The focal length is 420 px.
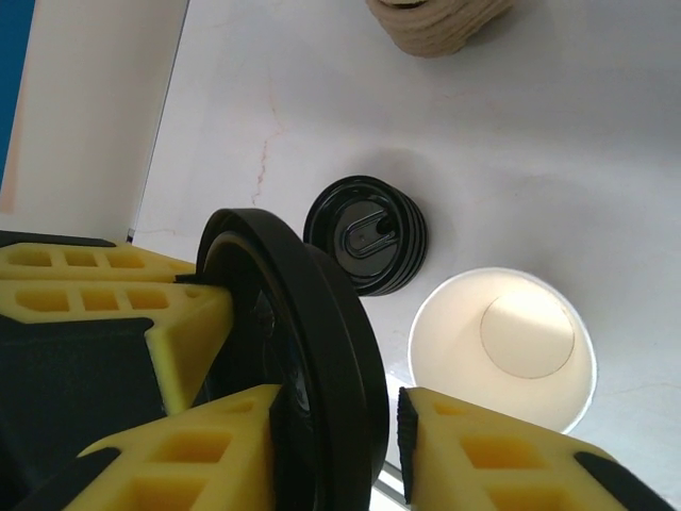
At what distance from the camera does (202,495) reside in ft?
0.176

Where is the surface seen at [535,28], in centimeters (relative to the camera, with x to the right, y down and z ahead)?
(14.4, -16.6, 30.2)

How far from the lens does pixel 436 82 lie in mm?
340

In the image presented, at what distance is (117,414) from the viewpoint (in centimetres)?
10.0

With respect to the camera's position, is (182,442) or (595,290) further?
(595,290)

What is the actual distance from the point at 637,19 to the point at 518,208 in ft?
0.455

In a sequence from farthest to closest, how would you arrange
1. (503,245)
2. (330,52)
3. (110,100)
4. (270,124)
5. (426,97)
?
(110,100)
(270,124)
(330,52)
(426,97)
(503,245)

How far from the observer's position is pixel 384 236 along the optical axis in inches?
12.25

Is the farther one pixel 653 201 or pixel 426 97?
pixel 426 97

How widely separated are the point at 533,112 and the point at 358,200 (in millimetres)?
142

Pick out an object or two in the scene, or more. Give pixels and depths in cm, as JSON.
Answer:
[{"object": "spare black lid", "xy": [365, 234], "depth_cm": 32.2}, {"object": "takeout coffee cup", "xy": [500, 346], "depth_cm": 30.0}, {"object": "white table", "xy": [553, 138], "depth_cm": 29.2}, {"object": "held black lid", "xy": [309, 319], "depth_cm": 7.7}]

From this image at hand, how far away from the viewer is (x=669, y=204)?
0.836ft

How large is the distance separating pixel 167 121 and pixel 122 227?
19.1cm

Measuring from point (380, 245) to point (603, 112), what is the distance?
174mm

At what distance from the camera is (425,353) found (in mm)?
234

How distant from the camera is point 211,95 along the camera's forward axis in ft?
1.606

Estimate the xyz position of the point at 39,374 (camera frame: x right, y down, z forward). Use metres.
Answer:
(-0.061, 0.024, 0.085)

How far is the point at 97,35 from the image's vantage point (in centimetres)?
52.5
